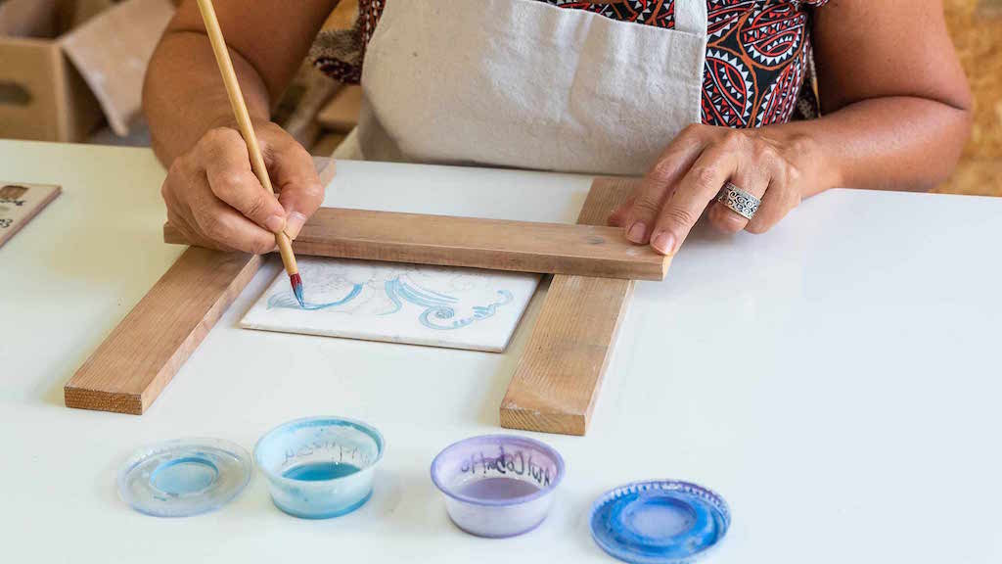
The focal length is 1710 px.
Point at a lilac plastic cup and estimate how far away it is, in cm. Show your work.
Location: (498, 483)
Opposite edges: (434, 485), (562, 479)
Span in the image = √((562 - 434)² + (485 - 479)²) = 128 px
Real span ≈ 6.7 cm
Depth = focal length × real span / span in the image = 1710 × 6.7 / 128 = 89.5 cm
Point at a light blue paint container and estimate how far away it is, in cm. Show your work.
Location: (320, 465)
Opposite edges: (260, 471), (382, 456)
Span in the image = √((382 - 260)² + (471 - 456)²) = 123 px
Real span ≈ 6.6 cm
Depth = focal length × real span / span in the image = 1710 × 6.6 / 123 = 91.8 cm
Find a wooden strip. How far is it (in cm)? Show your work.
Location: (472, 244)
Opposite edges: (167, 228), (664, 259)
Span in the image = √((664 - 167)² + (259 - 228)²) = 498 px
Real span ≈ 33.3 cm
Depth = focal length × real span / span in the image = 1710 × 33.3 / 498 = 114.3 cm
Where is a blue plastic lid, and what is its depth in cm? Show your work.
Location: (184, 477)
Opposite edges: (118, 487), (252, 466)
Span in the image = √((252 - 118)² + (487 - 466)²) = 136 px
Real span ≈ 7.4 cm
Depth = focal length × real span / span in the image = 1710 × 7.4 / 136 = 93.0 cm
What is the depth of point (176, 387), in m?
1.016
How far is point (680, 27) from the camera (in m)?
1.284
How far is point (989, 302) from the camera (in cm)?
109.4
